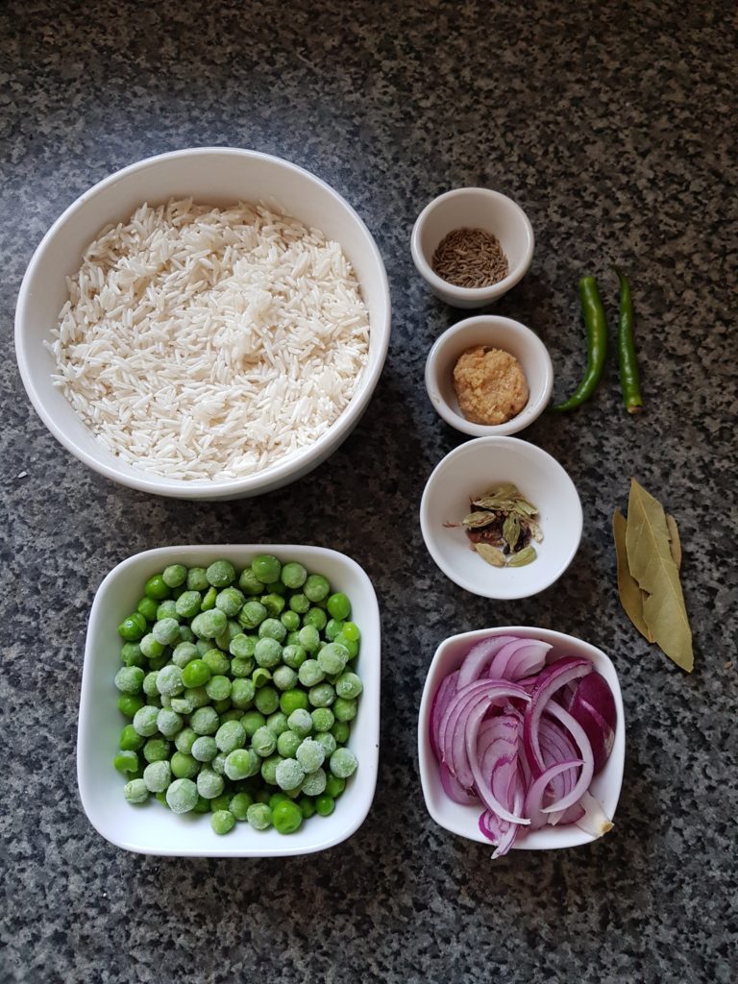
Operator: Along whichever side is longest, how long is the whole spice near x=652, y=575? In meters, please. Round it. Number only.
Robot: 0.08
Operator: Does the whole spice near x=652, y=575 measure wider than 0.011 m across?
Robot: yes
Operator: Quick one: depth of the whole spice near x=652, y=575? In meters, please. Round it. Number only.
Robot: 0.48
